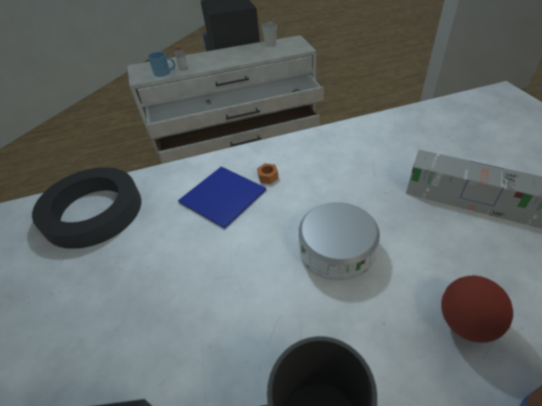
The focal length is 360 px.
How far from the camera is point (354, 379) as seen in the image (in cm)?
24.6

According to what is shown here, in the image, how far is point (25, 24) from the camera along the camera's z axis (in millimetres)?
2121

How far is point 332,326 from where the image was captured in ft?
1.083

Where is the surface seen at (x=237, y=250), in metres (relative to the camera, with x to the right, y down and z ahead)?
(-0.036, 0.053, 0.403)

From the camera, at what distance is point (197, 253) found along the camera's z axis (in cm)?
40.5

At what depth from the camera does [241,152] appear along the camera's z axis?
0.528 metres

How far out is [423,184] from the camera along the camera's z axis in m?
0.419

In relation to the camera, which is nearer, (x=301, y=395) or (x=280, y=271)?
(x=301, y=395)

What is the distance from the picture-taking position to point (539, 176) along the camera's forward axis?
38.0 cm

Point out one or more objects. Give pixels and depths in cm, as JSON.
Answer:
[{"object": "box", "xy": [510, 194], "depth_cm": 37.5}, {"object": "can", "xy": [338, 240], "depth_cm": 35.6}, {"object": "tile", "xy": [222, 197], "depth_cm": 45.8}, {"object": "ball", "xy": [477, 308], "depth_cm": 27.5}]

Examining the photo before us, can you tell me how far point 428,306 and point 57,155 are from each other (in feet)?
7.403

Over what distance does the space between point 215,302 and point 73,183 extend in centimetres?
25.4

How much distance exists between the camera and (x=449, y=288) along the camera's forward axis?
303 mm

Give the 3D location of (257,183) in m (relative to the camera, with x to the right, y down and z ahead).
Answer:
(-0.017, -0.026, 0.470)

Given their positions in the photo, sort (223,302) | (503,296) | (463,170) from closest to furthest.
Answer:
(503,296)
(223,302)
(463,170)

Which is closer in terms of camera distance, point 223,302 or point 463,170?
point 223,302

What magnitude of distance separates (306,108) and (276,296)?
70.84 inches

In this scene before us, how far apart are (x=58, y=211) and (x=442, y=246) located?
0.456 m
